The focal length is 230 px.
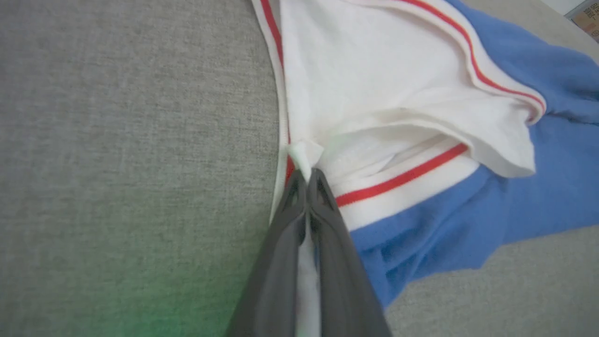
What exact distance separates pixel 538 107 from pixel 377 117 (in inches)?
5.59

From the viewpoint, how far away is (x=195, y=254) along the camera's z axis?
0.083 m

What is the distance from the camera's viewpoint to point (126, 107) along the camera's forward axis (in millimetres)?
86

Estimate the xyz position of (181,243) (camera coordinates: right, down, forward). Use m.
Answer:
(-0.042, 0.030, 0.082)

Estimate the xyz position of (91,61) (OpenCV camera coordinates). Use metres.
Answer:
(-0.079, -0.038, 0.085)

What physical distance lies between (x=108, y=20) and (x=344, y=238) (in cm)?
12.4

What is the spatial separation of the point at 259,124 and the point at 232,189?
3.0cm

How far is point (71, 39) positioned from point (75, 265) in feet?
0.275

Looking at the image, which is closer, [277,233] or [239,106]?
[277,233]

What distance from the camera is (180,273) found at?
80 mm

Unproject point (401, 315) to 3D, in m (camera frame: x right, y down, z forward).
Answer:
(0.053, 0.079, 0.116)

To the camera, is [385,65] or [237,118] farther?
[385,65]

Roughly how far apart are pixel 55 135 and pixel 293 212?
8.7cm

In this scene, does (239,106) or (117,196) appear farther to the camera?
(239,106)

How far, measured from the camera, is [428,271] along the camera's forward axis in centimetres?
12.2

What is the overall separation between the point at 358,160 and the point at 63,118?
0.117 metres

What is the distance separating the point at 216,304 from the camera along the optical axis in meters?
0.082

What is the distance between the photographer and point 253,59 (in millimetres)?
107

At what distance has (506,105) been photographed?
0.495 ft

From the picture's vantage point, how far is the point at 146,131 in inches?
3.38

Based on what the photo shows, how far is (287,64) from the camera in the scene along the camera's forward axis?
11.0cm
